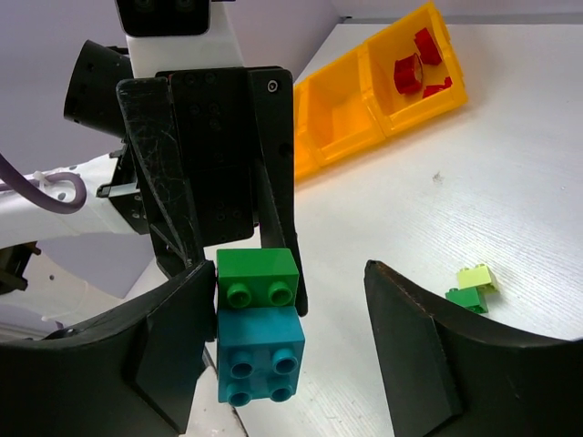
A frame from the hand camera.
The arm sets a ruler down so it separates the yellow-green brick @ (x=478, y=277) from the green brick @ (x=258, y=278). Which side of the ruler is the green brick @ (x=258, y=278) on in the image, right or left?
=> left
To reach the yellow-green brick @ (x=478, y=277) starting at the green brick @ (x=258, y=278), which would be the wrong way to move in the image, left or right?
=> left
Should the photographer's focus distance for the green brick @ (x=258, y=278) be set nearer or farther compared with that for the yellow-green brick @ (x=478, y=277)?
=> nearer
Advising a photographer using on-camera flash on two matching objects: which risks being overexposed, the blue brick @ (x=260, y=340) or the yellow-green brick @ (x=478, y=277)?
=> the blue brick
